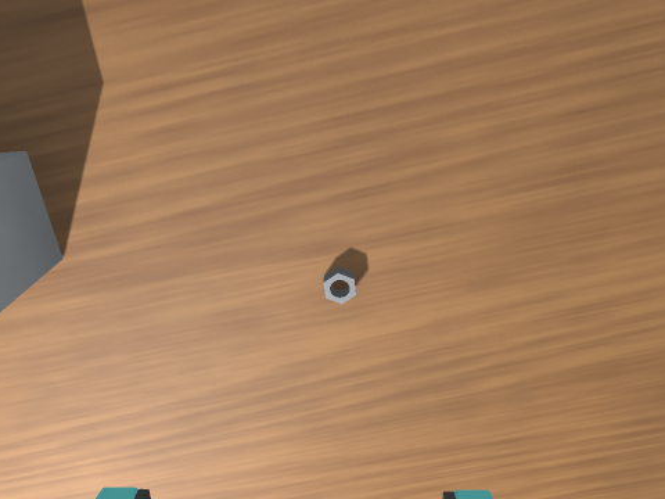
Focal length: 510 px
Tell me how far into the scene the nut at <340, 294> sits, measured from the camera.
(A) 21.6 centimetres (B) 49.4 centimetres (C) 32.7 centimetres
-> A
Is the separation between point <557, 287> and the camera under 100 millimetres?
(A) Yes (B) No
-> B
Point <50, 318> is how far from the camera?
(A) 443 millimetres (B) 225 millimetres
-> B
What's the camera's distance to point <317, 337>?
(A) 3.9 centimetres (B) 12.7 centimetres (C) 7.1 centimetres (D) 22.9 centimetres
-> D
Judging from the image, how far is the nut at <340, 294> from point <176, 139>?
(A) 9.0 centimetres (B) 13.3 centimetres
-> A
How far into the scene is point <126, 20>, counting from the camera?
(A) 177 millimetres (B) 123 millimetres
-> A
